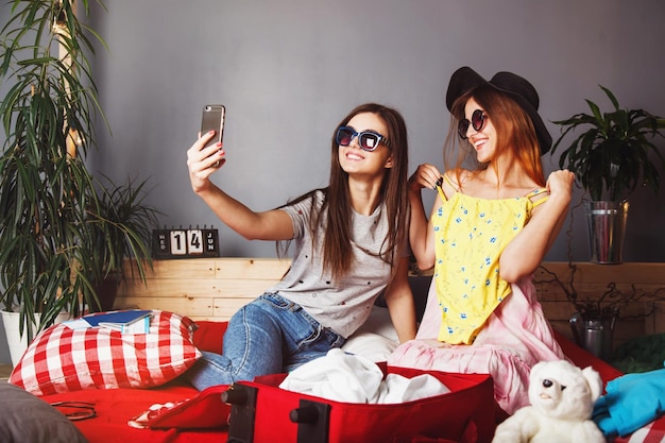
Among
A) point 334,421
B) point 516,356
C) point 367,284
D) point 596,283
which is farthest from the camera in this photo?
point 596,283

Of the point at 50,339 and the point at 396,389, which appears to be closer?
the point at 396,389

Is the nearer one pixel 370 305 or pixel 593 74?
pixel 370 305

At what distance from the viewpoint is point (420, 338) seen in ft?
6.84

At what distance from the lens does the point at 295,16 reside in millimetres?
3469

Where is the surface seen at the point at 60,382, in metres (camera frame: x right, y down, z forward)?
(-0.78, 0.47, 2.01)

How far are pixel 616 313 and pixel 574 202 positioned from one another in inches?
30.3

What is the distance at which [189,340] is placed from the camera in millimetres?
2088

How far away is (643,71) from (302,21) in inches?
66.8

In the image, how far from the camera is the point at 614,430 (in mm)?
1395

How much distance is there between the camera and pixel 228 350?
207cm

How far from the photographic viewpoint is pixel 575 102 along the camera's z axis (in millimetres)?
3420

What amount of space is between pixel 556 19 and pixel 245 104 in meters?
1.59

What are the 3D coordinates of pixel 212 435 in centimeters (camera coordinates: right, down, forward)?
(-27, 48, 158)

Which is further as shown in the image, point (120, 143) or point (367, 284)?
point (120, 143)

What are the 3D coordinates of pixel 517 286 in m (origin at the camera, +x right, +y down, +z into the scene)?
(0.53, 0.18, 1.98)

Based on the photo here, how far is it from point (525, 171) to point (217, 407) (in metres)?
1.15

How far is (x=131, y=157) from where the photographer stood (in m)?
3.48

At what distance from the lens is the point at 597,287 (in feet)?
9.79

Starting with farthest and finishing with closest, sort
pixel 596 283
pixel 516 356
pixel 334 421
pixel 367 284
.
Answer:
pixel 596 283 > pixel 367 284 > pixel 516 356 > pixel 334 421

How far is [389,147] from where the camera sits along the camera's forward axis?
86.0 inches

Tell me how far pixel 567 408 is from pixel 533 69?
2444mm

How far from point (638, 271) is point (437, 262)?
4.37 ft
